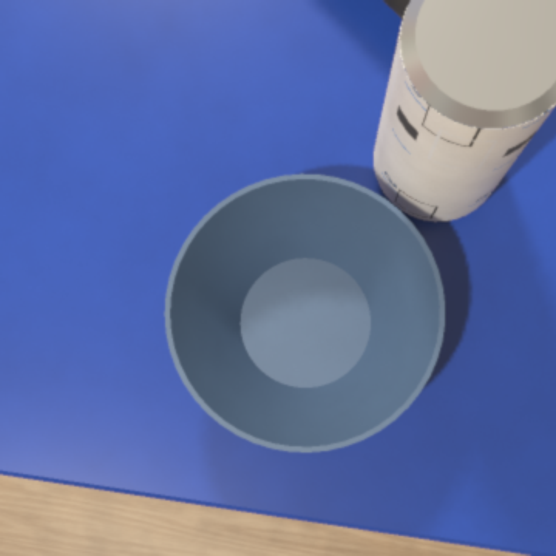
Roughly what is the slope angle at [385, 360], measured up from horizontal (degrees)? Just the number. 59
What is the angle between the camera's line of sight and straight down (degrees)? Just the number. 9
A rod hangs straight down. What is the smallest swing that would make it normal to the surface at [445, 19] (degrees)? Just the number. 0
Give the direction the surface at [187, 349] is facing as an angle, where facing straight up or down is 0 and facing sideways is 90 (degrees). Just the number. 61
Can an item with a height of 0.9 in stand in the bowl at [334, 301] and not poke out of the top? Yep
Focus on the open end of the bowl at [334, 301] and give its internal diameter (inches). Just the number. 3.9
